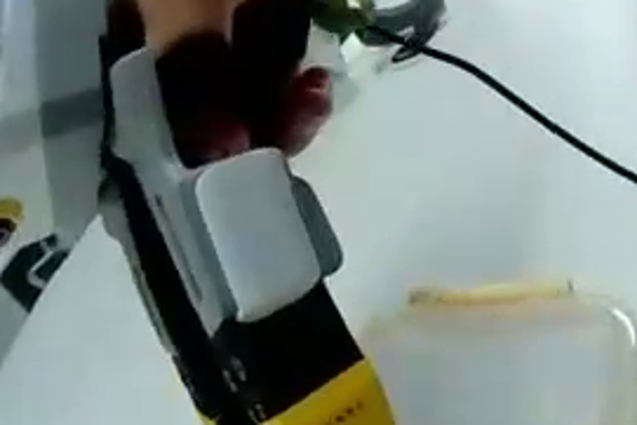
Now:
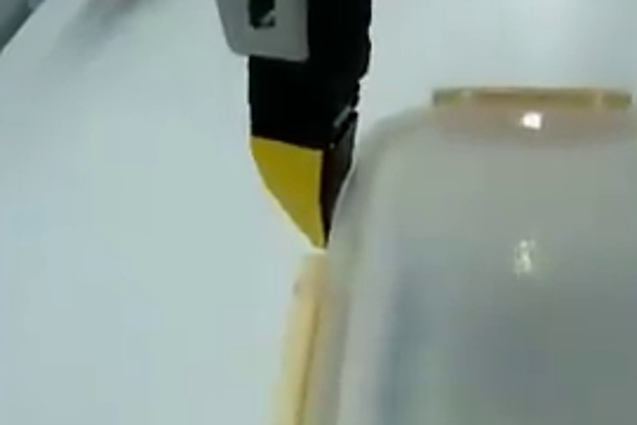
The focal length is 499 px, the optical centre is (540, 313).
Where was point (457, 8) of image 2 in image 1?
[479, 236]
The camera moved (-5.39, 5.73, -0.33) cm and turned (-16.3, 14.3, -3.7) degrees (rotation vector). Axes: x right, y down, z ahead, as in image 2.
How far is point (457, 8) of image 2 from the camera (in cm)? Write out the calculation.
Same point in image 1: (479, 236)
Lens distortion: too large to triangulate
Estimated depth ~ 27.4 cm
